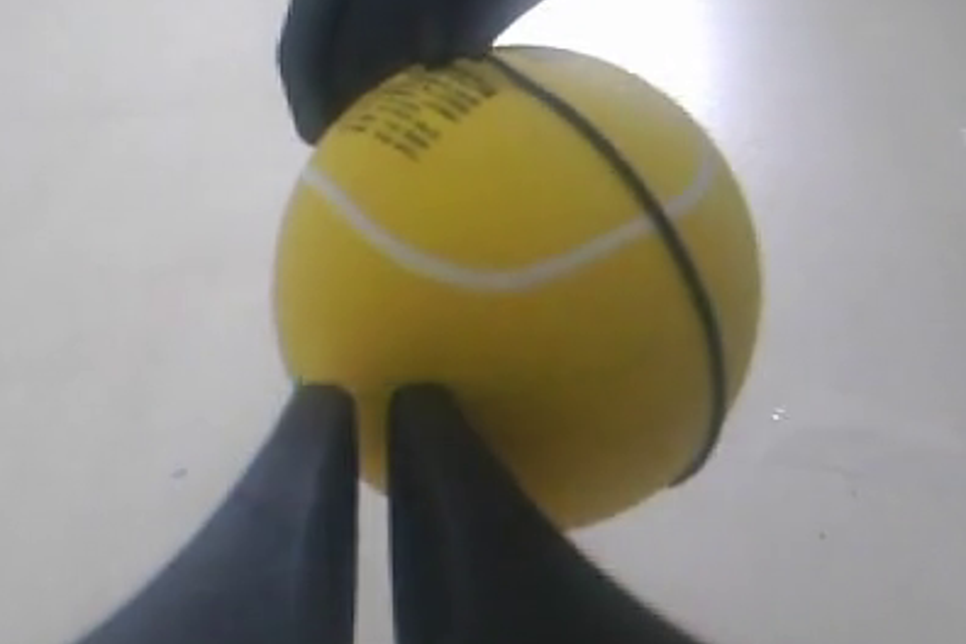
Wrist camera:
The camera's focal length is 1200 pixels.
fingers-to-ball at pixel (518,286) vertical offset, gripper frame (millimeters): 17 up
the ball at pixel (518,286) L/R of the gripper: right
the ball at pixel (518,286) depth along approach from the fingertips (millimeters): 17
